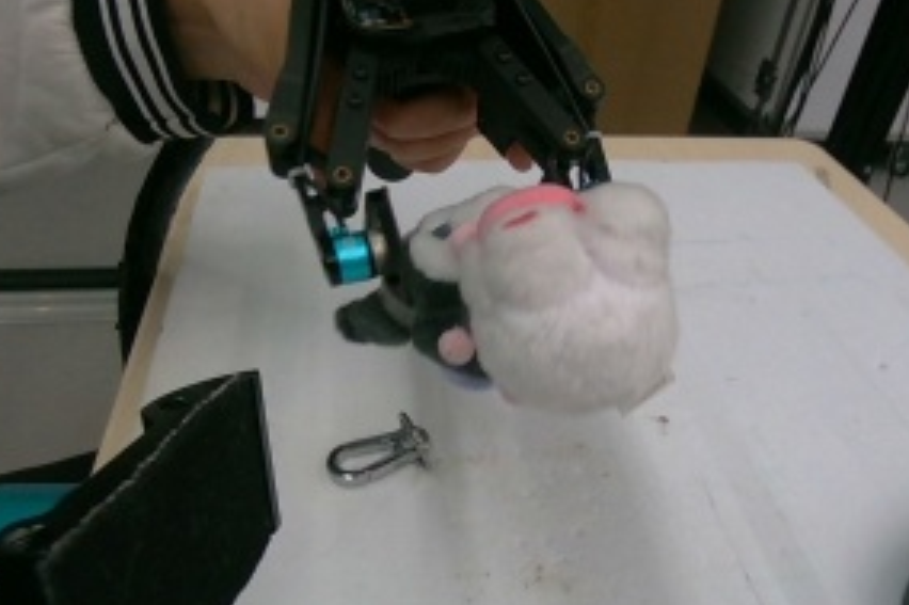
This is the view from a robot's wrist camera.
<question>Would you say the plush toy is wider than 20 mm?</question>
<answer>yep</answer>
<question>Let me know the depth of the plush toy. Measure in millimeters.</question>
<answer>The depth is 148 mm.</answer>
